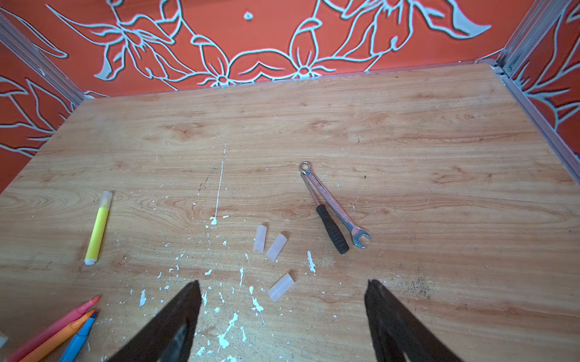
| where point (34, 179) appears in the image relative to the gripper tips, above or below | Above. |
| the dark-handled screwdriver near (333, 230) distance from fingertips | 208 mm. |
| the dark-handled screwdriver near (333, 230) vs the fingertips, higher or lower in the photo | Higher. |
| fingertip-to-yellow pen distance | 440 mm. |
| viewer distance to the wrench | 326 mm. |
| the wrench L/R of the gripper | Right. |
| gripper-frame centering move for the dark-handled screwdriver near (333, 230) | Right 73 mm / down 107 mm. |
